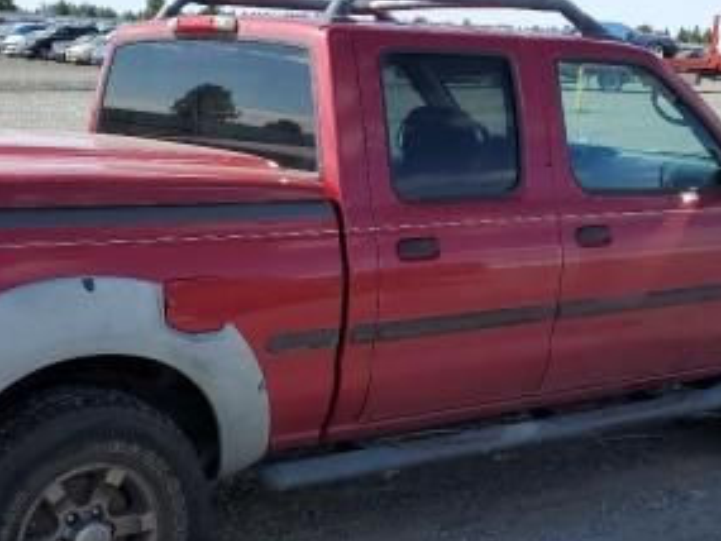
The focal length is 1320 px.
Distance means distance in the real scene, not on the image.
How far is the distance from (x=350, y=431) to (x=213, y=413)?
62 cm

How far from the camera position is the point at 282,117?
4.53 metres

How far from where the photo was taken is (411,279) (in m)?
4.37

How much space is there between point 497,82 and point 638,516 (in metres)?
1.80

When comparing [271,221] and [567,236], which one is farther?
[567,236]

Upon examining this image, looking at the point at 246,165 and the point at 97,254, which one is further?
the point at 246,165

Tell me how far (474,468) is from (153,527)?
7.03ft

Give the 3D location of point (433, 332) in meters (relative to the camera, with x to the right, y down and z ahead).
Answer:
(0.24, 0.21, 4.49)

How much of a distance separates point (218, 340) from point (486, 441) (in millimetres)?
1319

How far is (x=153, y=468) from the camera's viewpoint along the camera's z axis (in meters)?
3.80

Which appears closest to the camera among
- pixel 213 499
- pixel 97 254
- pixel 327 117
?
pixel 97 254

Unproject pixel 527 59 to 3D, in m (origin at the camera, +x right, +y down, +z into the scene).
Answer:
(0.60, -0.76, 4.95)

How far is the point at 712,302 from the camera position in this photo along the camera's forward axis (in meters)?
5.48

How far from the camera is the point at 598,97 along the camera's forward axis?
17.1ft

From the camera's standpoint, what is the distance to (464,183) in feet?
15.3

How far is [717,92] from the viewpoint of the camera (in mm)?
43756

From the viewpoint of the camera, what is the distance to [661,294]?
527 centimetres

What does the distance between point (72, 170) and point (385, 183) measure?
1097mm

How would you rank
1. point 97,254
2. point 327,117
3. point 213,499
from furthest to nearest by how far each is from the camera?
point 213,499 → point 327,117 → point 97,254

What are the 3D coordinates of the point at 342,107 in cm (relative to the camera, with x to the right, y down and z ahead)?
(-6, -53, 434)

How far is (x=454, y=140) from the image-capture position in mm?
4671

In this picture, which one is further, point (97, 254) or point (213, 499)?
point (213, 499)

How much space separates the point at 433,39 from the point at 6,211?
5.86ft
